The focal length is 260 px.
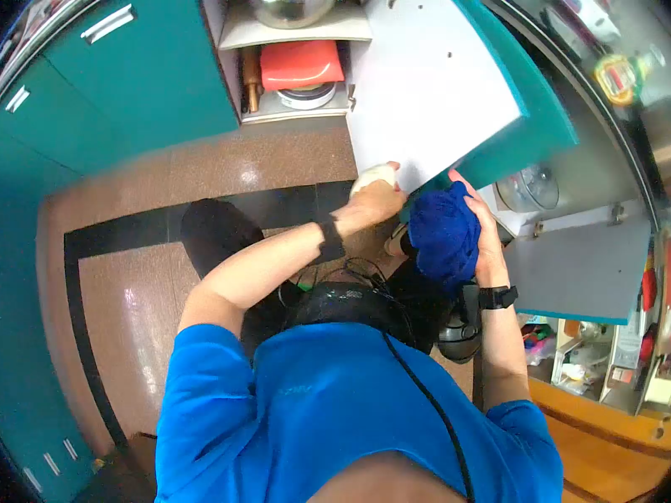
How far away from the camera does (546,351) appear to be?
918mm

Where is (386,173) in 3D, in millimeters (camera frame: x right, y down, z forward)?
(81, -123, 392)

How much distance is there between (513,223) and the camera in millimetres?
977

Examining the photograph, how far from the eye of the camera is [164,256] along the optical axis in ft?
2.843

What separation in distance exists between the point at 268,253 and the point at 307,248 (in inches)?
1.98

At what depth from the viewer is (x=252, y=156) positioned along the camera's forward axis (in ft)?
3.116

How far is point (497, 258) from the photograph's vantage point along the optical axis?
33.8cm

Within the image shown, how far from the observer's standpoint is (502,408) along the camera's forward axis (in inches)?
8.45

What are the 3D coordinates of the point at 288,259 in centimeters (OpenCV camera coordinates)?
(-5.7, 1.0, 30.9)

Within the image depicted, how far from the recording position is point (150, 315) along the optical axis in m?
0.861

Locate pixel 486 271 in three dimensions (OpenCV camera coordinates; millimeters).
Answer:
(237, 32, 355)

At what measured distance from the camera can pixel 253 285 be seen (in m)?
0.290

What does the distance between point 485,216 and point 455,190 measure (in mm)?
61

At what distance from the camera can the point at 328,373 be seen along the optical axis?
0.780 ft
